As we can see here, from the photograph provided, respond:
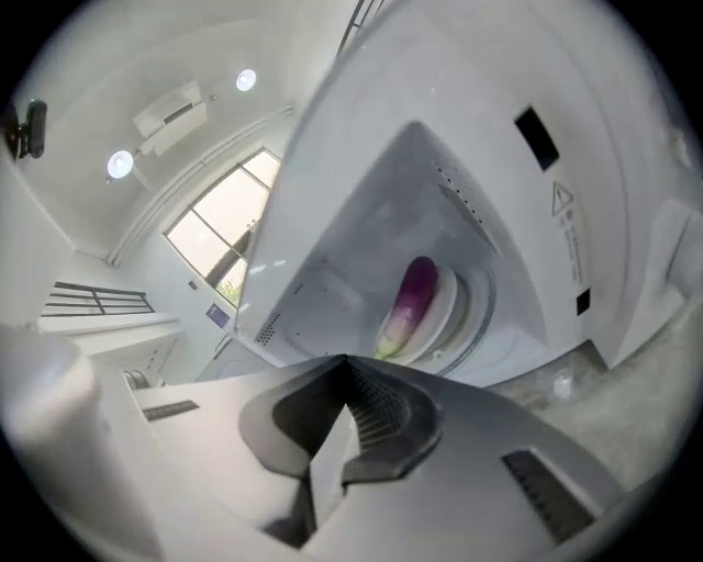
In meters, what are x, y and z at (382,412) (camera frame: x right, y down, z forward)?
(0.017, 0.069, 0.071)

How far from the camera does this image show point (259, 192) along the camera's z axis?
3.465m

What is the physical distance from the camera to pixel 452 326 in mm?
187

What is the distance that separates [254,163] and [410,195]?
502.0 centimetres

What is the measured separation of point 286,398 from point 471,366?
0.176 meters

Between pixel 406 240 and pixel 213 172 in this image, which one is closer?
pixel 406 240

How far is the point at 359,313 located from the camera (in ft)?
1.239

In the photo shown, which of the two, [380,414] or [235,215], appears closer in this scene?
[380,414]

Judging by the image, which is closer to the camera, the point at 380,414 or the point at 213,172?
the point at 380,414

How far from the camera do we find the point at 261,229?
0.081 meters

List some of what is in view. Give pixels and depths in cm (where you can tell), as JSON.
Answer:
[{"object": "white turntable plate", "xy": [450, 312]}, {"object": "eggplant", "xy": [413, 295], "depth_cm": 21.6}]

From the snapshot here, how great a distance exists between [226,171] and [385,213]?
4.875m

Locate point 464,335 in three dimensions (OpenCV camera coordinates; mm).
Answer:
(133, 67, 167)

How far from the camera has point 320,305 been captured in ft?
1.122

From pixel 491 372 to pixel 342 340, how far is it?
25.5cm

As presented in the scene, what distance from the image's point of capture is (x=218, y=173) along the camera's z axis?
297.3cm

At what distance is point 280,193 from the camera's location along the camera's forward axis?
6.5 centimetres

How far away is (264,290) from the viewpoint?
0.119 metres
